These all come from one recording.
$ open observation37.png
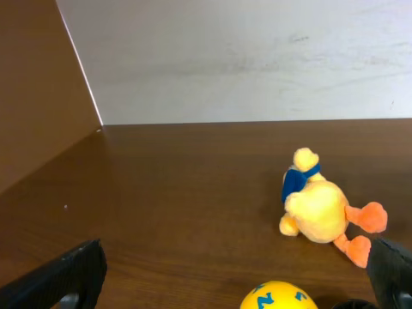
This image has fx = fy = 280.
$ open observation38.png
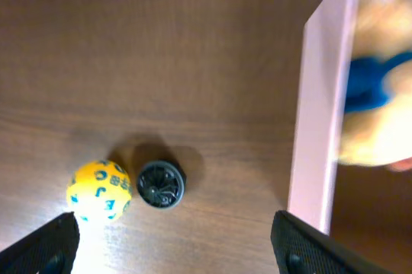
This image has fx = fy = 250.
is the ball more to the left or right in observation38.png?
left

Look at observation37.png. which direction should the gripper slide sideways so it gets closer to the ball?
right

